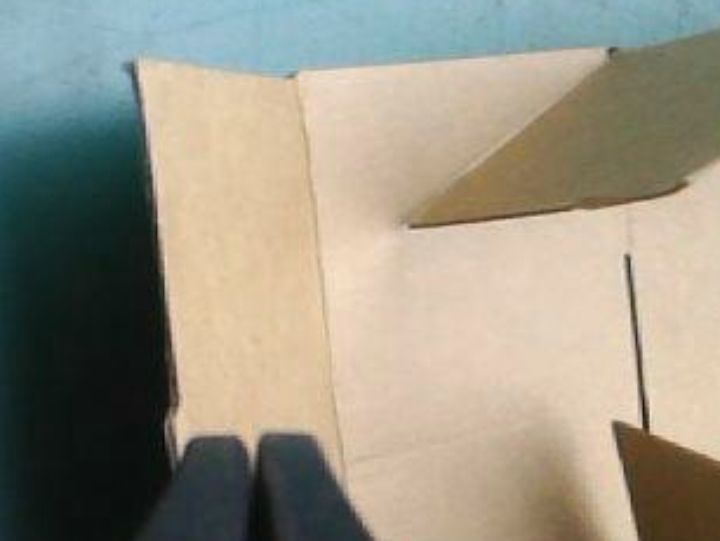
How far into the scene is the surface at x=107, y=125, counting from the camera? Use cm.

25.6 centimetres

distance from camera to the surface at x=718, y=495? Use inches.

11.5 inches

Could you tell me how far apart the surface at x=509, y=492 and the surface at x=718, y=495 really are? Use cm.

5.4 centimetres

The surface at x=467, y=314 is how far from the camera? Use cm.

31.3 centimetres

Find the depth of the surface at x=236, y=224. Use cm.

23.0 centimetres

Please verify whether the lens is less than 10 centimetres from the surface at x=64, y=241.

Nope

